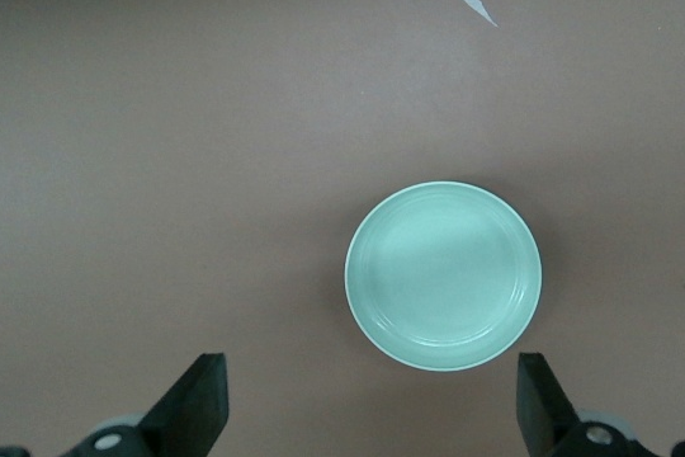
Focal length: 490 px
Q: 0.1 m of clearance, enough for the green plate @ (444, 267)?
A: Nope
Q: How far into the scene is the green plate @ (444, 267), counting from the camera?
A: 516 mm or so.
